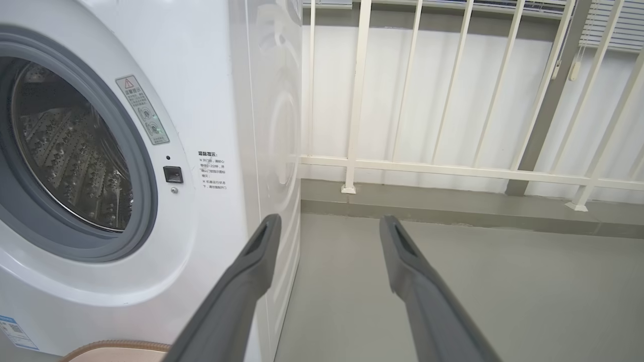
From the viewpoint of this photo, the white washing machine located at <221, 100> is 11 inches away.
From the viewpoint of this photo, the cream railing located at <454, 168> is 48 inches away.
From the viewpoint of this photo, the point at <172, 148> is 12 inches away.
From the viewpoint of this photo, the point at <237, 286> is 3 inches away.
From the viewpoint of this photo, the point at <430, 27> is 47 inches away.
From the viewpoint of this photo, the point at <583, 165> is 48 inches away.
